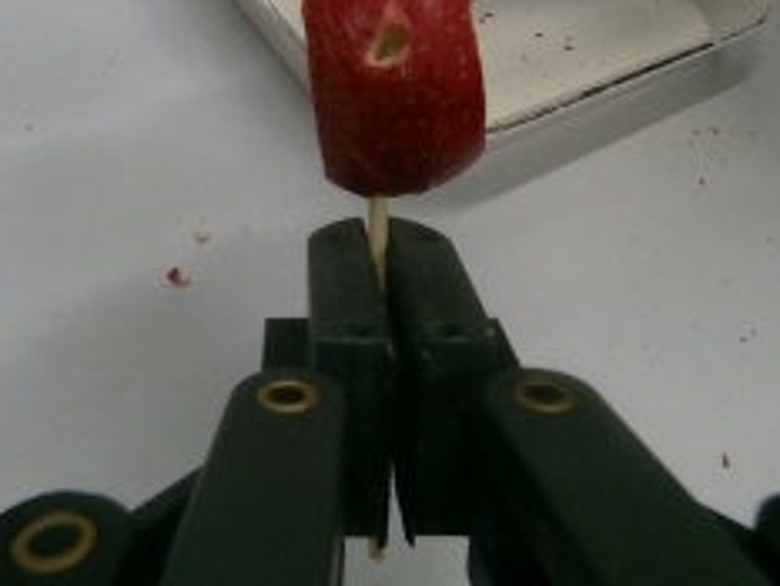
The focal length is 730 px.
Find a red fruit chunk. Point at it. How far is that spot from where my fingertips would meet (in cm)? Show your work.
Where the fingertips would meet: pixel (360, 286), depth: about 11.4 cm
Red fruit chunk: pixel (393, 55), depth: about 7.7 cm
Forward = object depth - fingertip depth = 7.7 - 11.4 = -3.7 cm
Right of the fingertips: about 0.1 cm
Down from the fingertips: about -2.7 cm
Distance = sqrt(forward^2 + right^2 + down^2) = sqrt((-3.7)^2 + 0.1^2 + (-2.7)^2) = 4.6 cm
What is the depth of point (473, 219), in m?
0.162
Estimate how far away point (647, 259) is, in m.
0.164
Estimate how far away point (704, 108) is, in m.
0.200
